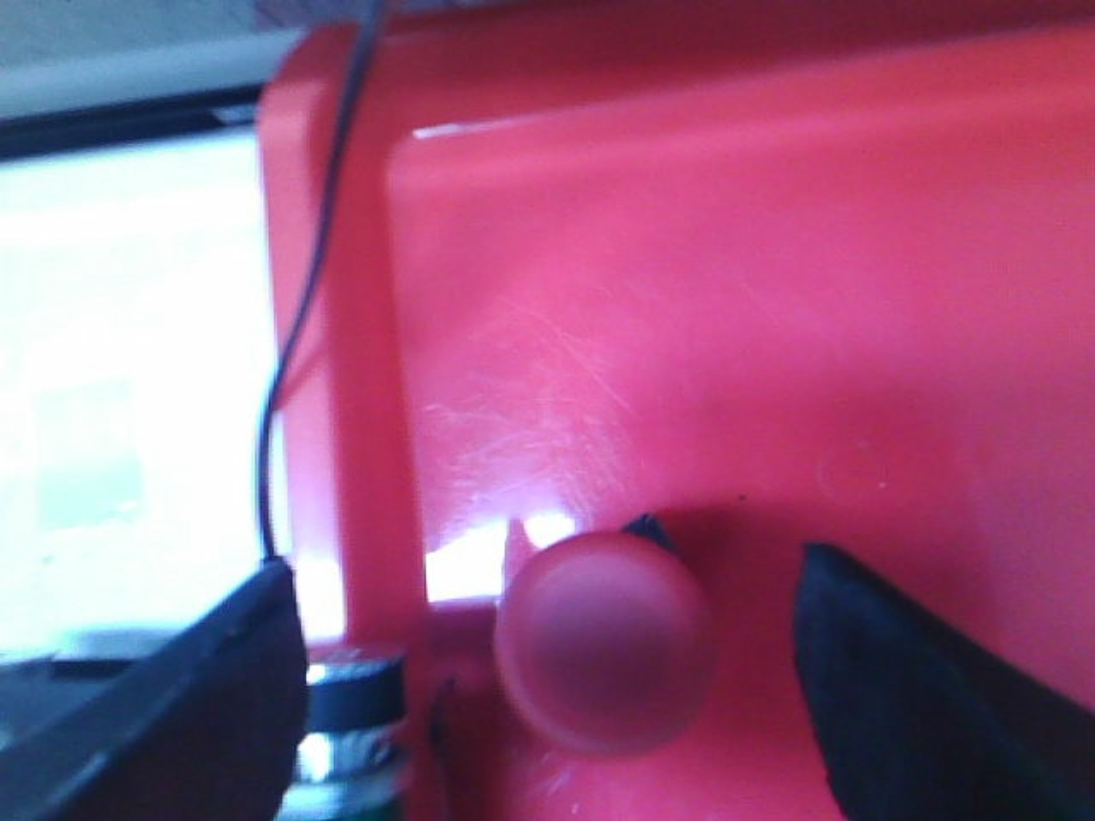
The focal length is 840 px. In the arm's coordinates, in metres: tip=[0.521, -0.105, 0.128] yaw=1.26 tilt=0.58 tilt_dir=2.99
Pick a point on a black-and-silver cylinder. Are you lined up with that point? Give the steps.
Black-and-silver cylinder: pixel (349, 727)
Going straight down, the gripper lands at: (578, 613)
Offset right in the image ≈ -0.042 m
Offset up in the image ≈ -0.020 m
Image right, in the arm's axes = (cos(yaw), sin(yaw)) = (cos(1.26), sin(1.26)) = (0.306, 0.952)
Image up, in the arm's axes = (-sin(yaw), cos(yaw)) = (-0.952, 0.306)
Move = offset right * image right + offset up * image up = -0.042 * (0.306, 0.952) + (-0.020) * (-0.952, 0.306) = (0.006, -0.046) m
New position = tip + move = (0.521, -0.105) + (0.006, -0.046) = (0.527, -0.151) m
Distance to move = sqrt(0.006^2 + (-0.046)^2) = 0.046 m
Lined up (within 0.02 m)? 0.046 >= 0.02, so no
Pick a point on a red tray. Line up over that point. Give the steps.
Red tray: pixel (717, 308)
Going straight down, the gripper lands at: (578, 613)
Offset right in the image ≈ 0.032 m
Offset up in the image ≈ 0.073 m
Image right, in the arm's axes = (cos(yaw), sin(yaw)) = (cos(1.26), sin(1.26)) = (0.306, 0.952)
Image up, in the arm's axes = (-sin(yaw), cos(yaw)) = (-0.952, 0.306)
Move = offset right * image right + offset up * image up = 0.032 * (0.306, 0.952) + 0.073 * (-0.952, 0.306) = (-0.060, 0.053) m
New position = tip + move = (0.521, -0.105) + (-0.060, 0.053) = (0.461, -0.052) m
Distance to move = sqrt((-0.060)^2 + 0.053^2) = 0.080 m
Lined up before the move (within 0.02 m)? 0.080 >= 0.02, so no
